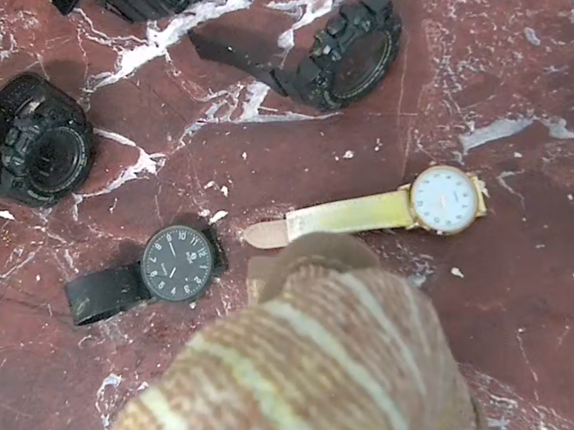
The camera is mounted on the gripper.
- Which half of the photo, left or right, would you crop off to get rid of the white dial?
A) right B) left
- A
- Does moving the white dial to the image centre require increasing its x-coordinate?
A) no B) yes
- A
